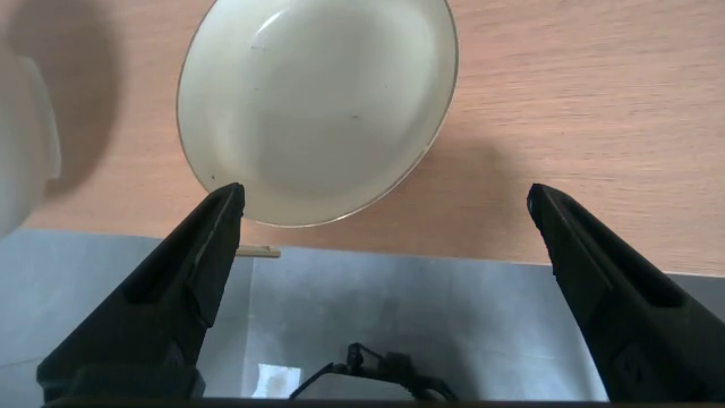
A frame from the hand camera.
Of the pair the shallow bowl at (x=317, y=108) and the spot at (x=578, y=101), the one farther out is the shallow bowl at (x=317, y=108).
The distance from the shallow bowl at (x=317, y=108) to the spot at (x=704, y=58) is 7.4 inches.
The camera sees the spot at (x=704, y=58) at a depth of 6.5 inches.
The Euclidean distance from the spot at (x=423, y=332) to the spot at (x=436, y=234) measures 29.7 inches.
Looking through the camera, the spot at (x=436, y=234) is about 7.0 inches away.
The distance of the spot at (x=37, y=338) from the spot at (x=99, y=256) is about 5.1 inches.
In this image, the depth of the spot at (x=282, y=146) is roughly 8.4 inches.
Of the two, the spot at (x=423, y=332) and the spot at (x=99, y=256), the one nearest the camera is the spot at (x=99, y=256).
